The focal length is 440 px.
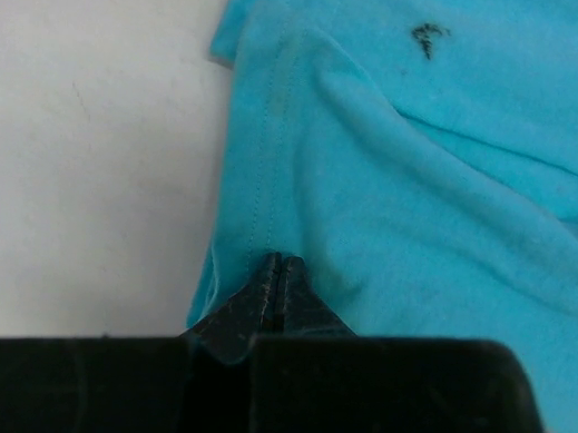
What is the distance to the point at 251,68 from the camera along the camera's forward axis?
0.471ft

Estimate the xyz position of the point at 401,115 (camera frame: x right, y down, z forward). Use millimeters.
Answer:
(39, -35, 149)

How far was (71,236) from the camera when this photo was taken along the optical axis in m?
0.15

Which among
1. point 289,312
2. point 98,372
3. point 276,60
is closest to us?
point 98,372

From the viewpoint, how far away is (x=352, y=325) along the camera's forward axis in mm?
147

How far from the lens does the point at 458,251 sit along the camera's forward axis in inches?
5.88

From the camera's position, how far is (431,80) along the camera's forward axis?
148 millimetres

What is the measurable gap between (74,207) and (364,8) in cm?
12.0

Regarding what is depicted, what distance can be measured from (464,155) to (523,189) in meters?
0.02

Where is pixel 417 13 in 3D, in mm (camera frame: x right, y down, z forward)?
(44, -69, 147)

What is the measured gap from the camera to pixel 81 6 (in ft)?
0.48

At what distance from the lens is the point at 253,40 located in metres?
0.14

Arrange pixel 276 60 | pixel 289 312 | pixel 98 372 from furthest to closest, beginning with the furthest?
pixel 276 60
pixel 289 312
pixel 98 372

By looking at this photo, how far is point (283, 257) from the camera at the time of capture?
0.471 ft

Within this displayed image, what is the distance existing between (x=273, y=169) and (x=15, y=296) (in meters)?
0.10

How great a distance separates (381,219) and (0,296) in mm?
132

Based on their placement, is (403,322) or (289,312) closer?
(289,312)

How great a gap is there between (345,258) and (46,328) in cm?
10.5

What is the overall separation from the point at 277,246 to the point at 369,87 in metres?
0.06

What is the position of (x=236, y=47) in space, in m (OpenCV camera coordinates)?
(-0.017, -0.057, 0.146)

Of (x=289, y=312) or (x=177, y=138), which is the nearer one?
(x=289, y=312)

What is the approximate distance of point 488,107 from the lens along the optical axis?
14.8 centimetres
